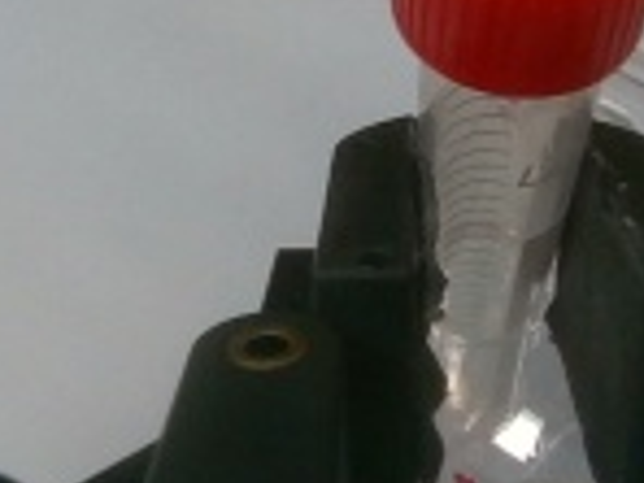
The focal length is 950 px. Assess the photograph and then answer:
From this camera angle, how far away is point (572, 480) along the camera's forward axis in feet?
0.52

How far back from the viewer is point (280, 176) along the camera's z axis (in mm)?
212

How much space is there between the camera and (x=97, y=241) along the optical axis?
207 mm

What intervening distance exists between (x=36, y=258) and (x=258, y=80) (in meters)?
0.07

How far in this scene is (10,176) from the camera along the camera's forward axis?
21.8 cm

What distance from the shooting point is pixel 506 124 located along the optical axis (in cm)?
6.9

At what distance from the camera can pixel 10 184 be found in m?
0.22

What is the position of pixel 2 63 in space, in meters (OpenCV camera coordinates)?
(-0.078, -0.044, 0.235)

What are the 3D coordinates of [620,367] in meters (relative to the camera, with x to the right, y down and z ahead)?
(0.025, 0.010, 0.078)

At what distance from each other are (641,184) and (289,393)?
3.9cm

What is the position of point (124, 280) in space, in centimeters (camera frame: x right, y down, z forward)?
(-4.0, 0.8, 20.2)

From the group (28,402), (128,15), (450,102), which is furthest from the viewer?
(128,15)

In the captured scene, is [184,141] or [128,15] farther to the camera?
[128,15]

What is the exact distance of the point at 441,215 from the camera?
8.3 centimetres

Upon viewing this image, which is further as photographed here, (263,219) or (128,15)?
(128,15)

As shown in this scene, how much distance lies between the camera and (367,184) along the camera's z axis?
0.282 feet

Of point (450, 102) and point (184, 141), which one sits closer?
point (450, 102)

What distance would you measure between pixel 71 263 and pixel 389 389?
0.14 m

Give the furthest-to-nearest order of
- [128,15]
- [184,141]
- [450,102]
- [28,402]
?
1. [128,15]
2. [184,141]
3. [28,402]
4. [450,102]

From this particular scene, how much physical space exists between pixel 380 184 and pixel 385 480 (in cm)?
2.5

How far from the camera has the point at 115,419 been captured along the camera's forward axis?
187mm

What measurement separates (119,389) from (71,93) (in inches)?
3.05
